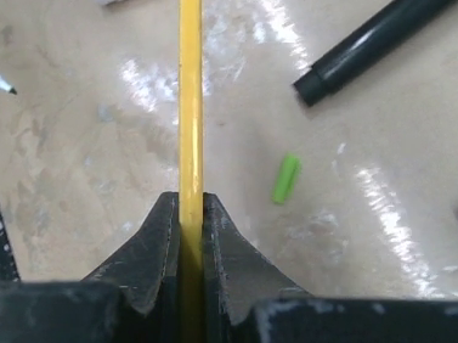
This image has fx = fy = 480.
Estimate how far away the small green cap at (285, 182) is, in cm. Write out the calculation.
True span ≈ 4.0 cm
Endpoints: (280, 203), (293, 156)
Span in pixels = √((293 - 280)² + (203 - 156)²) = 49 px
Depth = focal length × true span / span in pixels = 480 × 4.0 / 49 = 39.2 cm
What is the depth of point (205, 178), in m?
0.426
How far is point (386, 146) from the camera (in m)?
0.384
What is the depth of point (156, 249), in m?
0.095
